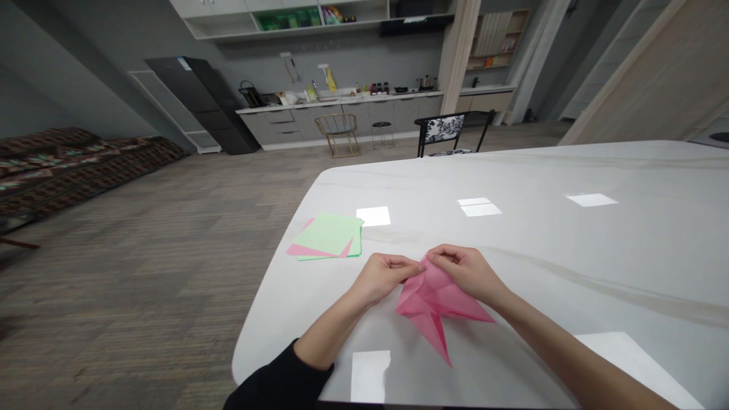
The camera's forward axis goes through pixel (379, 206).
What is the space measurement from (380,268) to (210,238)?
191.2 cm

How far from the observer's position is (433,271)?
0.290 meters

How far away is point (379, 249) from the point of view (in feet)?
1.328

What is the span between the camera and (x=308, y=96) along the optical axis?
10.157ft

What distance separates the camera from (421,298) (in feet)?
0.948

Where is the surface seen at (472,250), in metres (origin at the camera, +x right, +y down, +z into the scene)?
(0.140, 0.087, 0.271)

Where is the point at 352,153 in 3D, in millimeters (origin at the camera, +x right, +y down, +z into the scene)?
(-414, -1160, 2920)

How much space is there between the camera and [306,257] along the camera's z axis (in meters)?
0.416

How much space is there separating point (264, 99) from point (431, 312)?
4355 mm

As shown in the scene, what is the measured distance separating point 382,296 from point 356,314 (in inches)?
1.73

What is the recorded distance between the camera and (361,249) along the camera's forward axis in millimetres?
423

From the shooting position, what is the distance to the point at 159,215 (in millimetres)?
1891

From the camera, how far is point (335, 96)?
3039mm

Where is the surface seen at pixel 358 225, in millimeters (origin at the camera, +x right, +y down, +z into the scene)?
(-53, 64, 487)

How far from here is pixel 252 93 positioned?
292.1 centimetres
